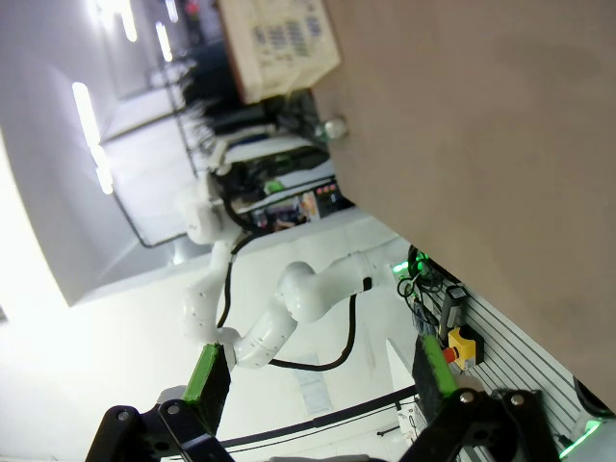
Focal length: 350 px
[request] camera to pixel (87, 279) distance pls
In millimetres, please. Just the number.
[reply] 1890
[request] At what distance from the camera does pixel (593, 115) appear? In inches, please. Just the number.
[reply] 6.5
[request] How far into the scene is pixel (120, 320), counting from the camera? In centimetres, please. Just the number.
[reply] 168.2
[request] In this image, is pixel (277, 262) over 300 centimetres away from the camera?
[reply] No
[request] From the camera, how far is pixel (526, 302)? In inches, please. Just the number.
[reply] 12.0
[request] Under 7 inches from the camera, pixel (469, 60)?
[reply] No
